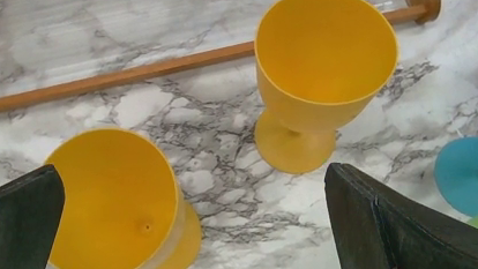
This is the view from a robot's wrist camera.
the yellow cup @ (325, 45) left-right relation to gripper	right
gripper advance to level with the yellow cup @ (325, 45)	16.3 cm
